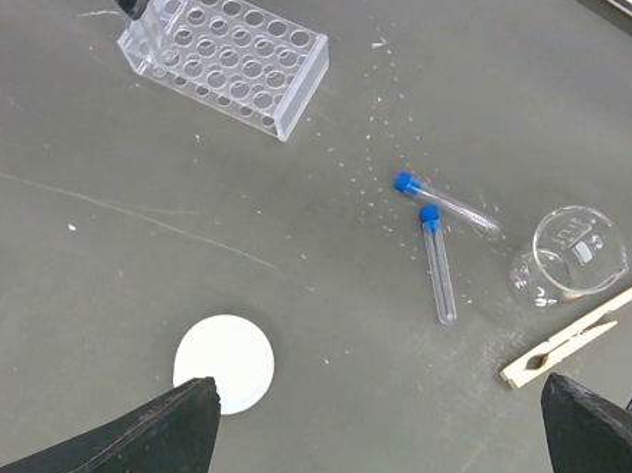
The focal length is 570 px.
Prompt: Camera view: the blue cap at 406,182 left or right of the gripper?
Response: right

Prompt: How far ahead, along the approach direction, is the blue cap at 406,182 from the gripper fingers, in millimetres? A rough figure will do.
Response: approx. 265 millimeters

